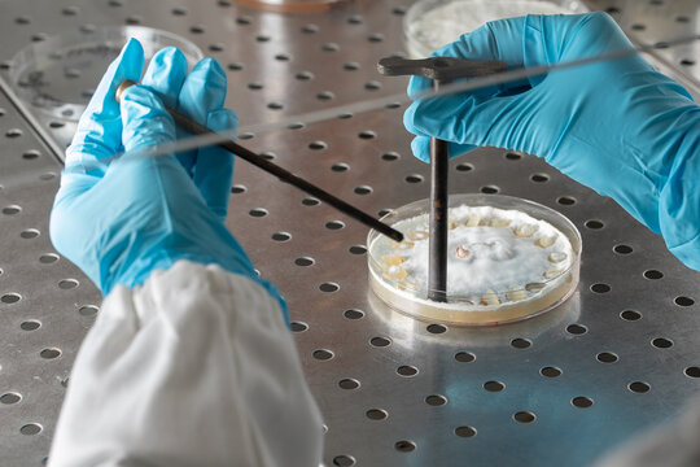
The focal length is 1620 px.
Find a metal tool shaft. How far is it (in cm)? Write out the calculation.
Position in the image: (279, 173)
Edges: (121, 87), (401, 238)
Size in the image = sqrt((401 - 121)^2 + (238 - 87)^2) = 318 px
True size: about 12.5 cm
Depth = focal length * true size / size in the image = 1620 * 12.5 / 318 = 63.7 cm
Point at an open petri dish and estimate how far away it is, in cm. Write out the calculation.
Position in the image: (478, 260)
Edges: (370, 267), (580, 254)
Size in the image = sqrt((580 - 370)^2 + (267 - 254)^2) = 210 px
True size: about 9.2 cm
Depth = focal length * true size / size in the image = 1620 * 9.2 / 210 = 71.0 cm
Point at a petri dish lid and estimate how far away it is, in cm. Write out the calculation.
Position in the image: (79, 65)
Edges: (12, 86), (175, 34)
Size in the image = sqrt((175 - 12)^2 + (86 - 34)^2) = 171 px
True size: about 9.1 cm
Depth = focal length * true size / size in the image = 1620 * 9.1 / 171 = 86.2 cm
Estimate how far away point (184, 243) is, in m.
0.592
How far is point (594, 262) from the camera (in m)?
0.732
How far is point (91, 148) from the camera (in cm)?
65.3
